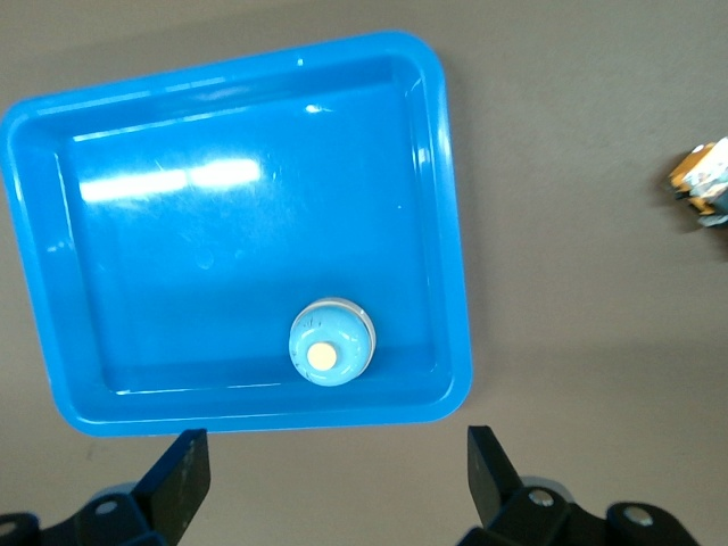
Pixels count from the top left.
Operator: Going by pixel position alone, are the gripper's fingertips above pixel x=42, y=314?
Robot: no
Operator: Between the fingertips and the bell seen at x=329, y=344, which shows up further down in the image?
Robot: the fingertips
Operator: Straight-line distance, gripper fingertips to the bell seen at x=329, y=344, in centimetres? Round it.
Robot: about 14 cm
